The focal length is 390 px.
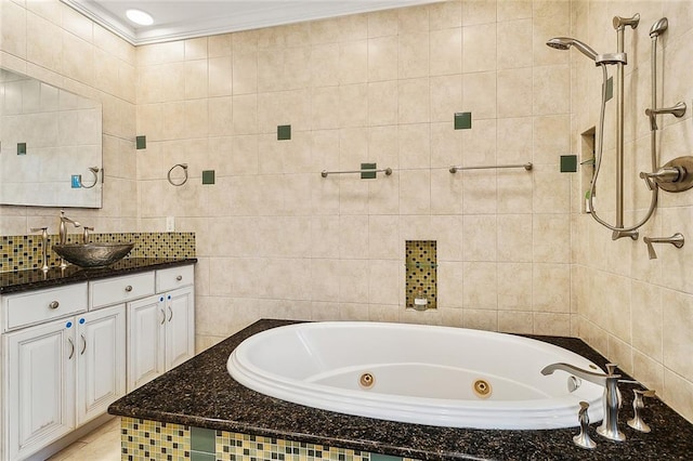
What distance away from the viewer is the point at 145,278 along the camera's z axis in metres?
2.48

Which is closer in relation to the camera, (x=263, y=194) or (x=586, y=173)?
(x=586, y=173)

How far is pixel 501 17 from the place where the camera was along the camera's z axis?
2354mm

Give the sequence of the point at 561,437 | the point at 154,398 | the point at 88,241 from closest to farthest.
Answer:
the point at 561,437, the point at 154,398, the point at 88,241

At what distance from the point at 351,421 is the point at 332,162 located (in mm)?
1737

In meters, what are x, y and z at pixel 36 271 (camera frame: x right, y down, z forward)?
(-1.76, 0.23, 2.24)

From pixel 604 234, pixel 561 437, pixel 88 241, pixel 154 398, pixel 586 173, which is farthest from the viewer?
pixel 88 241

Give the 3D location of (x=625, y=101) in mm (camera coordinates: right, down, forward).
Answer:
(1153, -535, 1631)

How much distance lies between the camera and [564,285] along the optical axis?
2.29 m

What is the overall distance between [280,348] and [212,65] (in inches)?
81.5

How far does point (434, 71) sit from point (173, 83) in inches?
75.1

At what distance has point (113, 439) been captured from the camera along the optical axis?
7.20 ft

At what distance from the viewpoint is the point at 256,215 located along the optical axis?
2773 millimetres

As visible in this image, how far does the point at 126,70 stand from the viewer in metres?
2.95

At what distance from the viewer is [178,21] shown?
2.83m

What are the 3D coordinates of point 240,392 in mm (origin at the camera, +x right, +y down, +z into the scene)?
(-393, 602, 1467)

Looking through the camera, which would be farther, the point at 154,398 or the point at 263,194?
the point at 263,194

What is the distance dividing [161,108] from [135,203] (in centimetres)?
75

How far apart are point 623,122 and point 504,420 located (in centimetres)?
124

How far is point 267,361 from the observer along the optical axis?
199cm

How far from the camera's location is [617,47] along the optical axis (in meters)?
1.63

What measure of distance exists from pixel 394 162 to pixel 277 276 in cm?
111

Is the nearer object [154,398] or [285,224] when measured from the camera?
[154,398]
